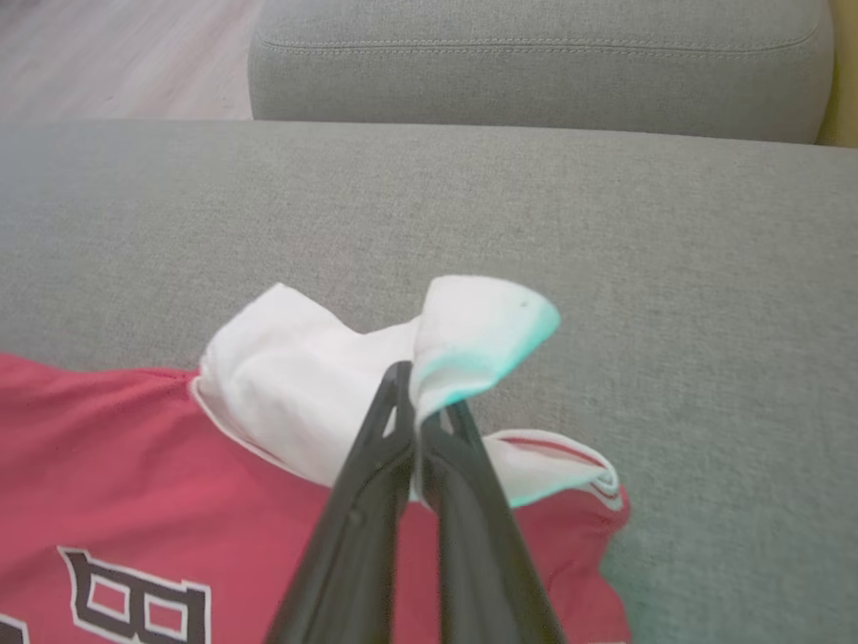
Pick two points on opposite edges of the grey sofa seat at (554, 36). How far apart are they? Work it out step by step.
Real size ≈ 52.6 cm
Edges: (258, 24), (832, 49)
Size in the image = √((832 - 258)² + (49 - 24)²) = 575 px
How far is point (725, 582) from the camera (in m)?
0.152
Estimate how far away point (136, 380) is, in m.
0.200
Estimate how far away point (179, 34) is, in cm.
125.0
